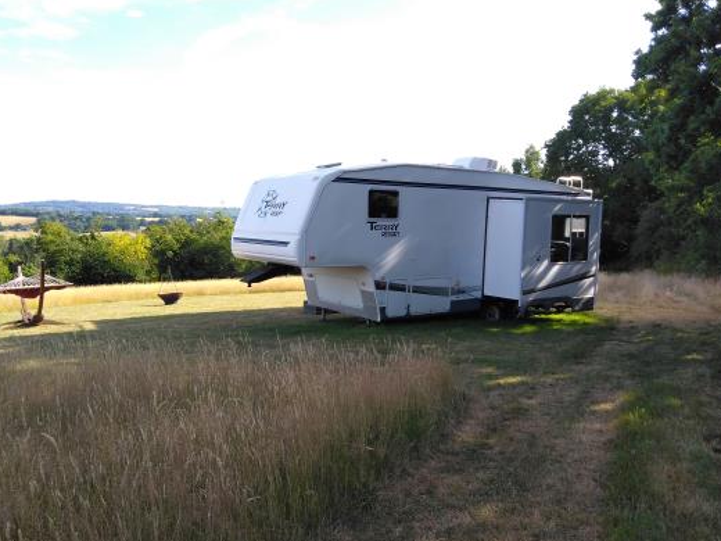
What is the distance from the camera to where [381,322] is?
40.7 ft

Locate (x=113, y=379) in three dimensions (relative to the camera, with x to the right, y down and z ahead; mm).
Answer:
(-2316, 1021, 5853)

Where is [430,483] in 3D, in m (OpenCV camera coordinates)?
(0.51, 1.55, 4.45)

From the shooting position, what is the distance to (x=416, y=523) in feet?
12.7

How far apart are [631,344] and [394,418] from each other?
6.64 meters

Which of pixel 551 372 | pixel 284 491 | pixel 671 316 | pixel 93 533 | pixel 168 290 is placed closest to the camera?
pixel 93 533

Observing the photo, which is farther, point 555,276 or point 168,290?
point 168,290

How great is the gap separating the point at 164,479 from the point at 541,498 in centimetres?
246

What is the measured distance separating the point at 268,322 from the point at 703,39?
33.6ft

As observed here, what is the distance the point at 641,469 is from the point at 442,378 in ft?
7.59

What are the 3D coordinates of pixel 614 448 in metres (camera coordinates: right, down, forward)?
(2.11, 1.48, 5.04)

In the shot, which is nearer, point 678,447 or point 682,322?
point 678,447

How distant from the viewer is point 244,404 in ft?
16.5

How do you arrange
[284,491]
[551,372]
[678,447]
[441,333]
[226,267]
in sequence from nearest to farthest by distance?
[284,491], [678,447], [551,372], [441,333], [226,267]

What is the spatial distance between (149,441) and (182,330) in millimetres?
8579

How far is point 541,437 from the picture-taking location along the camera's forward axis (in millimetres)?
5444

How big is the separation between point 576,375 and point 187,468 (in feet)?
18.6

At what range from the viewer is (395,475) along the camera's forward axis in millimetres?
4563

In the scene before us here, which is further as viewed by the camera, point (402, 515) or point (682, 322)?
point (682, 322)

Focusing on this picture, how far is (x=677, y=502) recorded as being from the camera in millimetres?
3878

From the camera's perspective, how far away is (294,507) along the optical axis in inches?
148

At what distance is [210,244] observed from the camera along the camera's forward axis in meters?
64.2

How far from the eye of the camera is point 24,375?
20.6 feet
